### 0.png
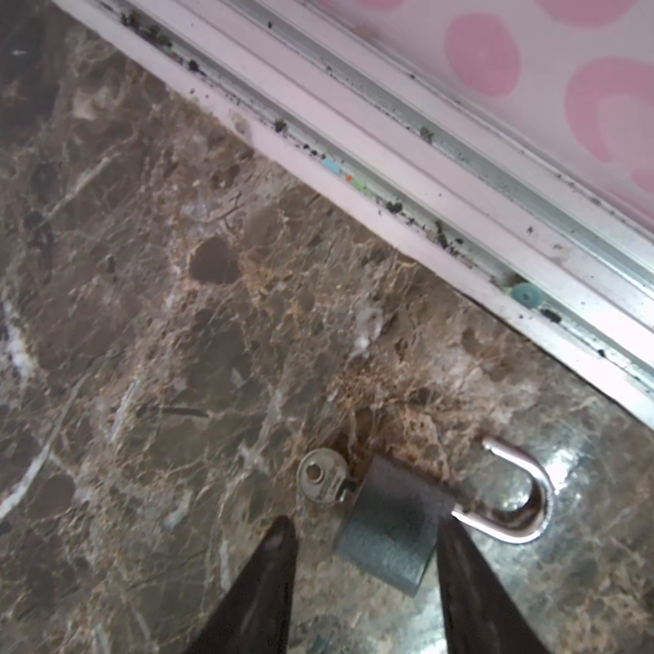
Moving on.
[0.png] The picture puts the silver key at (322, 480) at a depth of 12.2 cm.
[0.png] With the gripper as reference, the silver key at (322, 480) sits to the left.
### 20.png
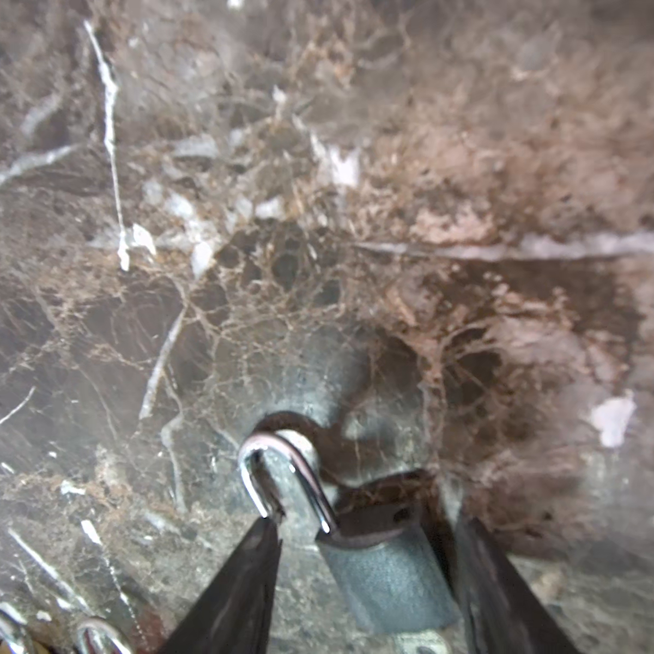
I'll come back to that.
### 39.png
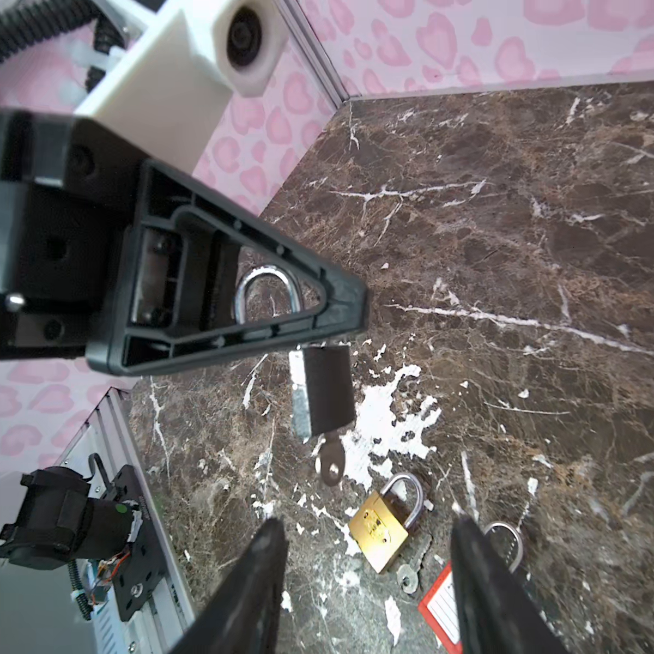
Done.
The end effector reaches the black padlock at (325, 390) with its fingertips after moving 1.2 cm to the left, 1.0 cm up and 4.6 cm forward.
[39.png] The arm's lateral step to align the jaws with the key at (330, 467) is 3.2 cm to the left.
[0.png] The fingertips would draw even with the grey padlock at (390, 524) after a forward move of 1.3 cm.
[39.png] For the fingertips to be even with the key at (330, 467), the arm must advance 21.1 cm.
